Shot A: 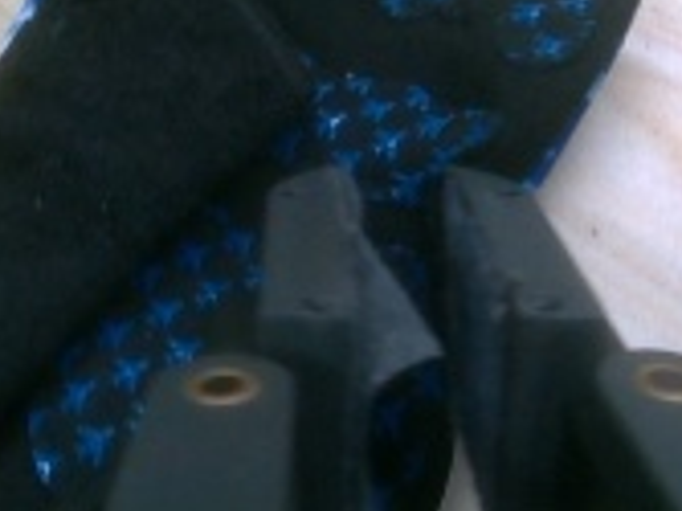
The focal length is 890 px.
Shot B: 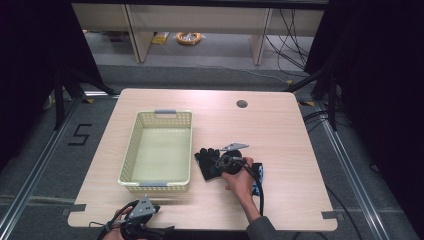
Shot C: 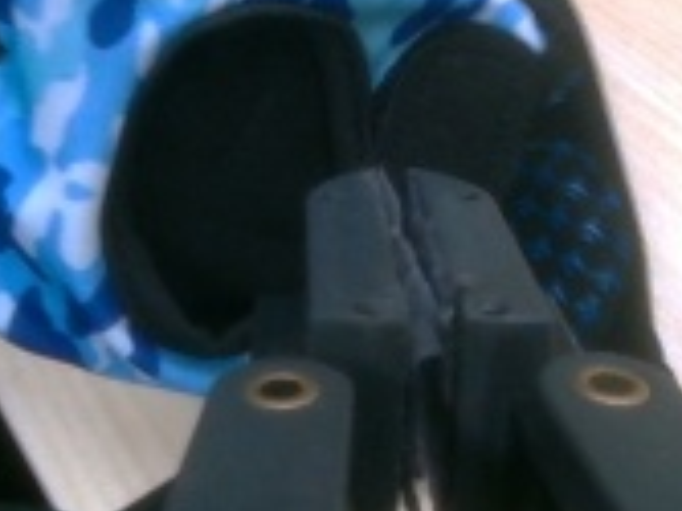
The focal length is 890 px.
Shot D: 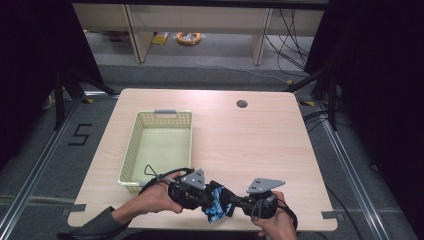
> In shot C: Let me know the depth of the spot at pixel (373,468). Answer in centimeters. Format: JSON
{"value_cm": 7.8}
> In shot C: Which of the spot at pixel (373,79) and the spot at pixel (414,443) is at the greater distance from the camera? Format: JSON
{"value": "spot at pixel (373,79)"}
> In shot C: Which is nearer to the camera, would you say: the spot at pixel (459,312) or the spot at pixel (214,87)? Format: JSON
{"value": "spot at pixel (459,312)"}
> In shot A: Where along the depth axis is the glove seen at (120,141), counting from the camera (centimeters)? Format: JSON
{"value_cm": 9.8}
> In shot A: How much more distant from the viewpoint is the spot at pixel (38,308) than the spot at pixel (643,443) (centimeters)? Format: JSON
{"value_cm": 2.9}
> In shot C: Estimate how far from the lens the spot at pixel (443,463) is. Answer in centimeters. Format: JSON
{"value_cm": 8.1}
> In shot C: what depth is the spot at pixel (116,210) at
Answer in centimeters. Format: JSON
{"value_cm": 12.2}
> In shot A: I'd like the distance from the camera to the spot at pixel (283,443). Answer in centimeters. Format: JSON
{"value_cm": 6.2}
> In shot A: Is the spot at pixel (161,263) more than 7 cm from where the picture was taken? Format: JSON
{"value": true}
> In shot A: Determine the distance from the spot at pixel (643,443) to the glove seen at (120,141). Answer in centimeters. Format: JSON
{"value_cm": 6.3}
